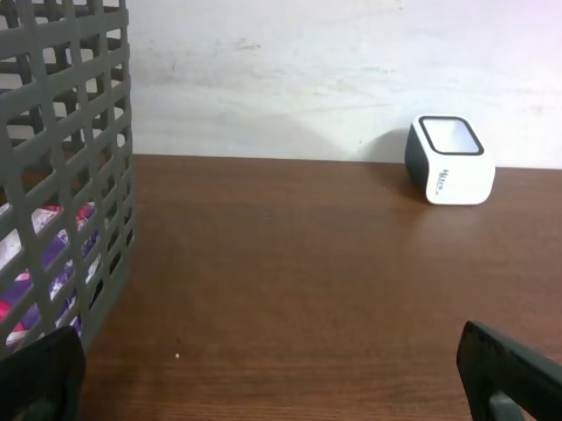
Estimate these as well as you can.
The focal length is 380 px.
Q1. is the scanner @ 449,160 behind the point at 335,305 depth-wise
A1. Yep

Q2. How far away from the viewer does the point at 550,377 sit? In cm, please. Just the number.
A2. 6.8

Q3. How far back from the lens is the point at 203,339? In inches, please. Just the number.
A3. 11.8

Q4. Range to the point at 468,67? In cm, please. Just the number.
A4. 55.8

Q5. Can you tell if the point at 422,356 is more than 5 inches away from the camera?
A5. Yep

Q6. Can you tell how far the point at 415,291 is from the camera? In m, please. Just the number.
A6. 0.362

